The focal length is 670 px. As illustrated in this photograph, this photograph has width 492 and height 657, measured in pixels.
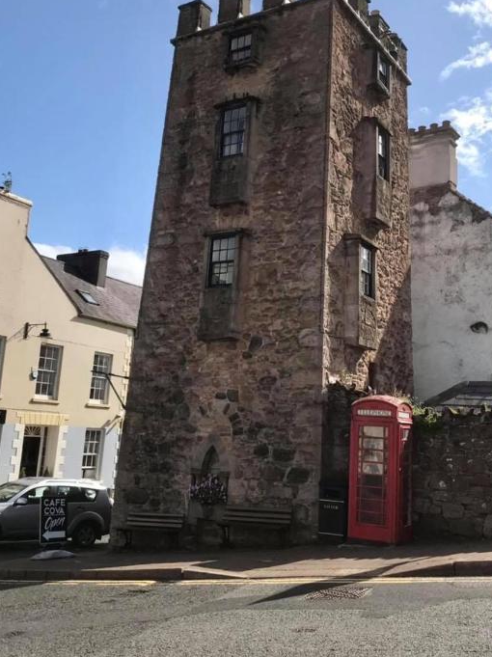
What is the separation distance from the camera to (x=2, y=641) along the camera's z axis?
7.33 m

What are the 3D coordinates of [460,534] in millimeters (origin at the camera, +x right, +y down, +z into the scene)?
(3773, 3618, 11847)

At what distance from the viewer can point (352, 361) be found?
49.6ft

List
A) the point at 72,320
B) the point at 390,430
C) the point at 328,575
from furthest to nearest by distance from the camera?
the point at 72,320
the point at 390,430
the point at 328,575

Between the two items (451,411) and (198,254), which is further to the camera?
(198,254)

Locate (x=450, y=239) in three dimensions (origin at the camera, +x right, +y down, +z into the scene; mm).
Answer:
(6687, -2908, 21584)

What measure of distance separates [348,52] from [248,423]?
9413mm

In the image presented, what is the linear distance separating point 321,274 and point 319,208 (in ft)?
4.99

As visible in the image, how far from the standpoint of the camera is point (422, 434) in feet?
40.9

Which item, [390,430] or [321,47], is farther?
[321,47]

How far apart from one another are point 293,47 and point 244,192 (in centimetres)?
384

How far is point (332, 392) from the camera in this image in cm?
1390

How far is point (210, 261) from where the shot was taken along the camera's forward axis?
15900mm

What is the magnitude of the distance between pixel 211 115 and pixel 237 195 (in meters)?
2.71

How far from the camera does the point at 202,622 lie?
735cm

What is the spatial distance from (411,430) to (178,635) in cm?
682

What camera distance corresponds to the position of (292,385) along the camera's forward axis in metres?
14.1

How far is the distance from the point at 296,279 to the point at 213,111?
535 cm

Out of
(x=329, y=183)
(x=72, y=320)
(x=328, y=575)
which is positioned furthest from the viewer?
(x=72, y=320)

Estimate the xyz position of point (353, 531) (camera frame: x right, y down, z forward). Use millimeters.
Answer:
(1965, 3680, 12368)

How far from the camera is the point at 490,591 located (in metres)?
7.80

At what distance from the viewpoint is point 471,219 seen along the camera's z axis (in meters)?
21.2

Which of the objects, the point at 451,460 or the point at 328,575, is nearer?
the point at 328,575
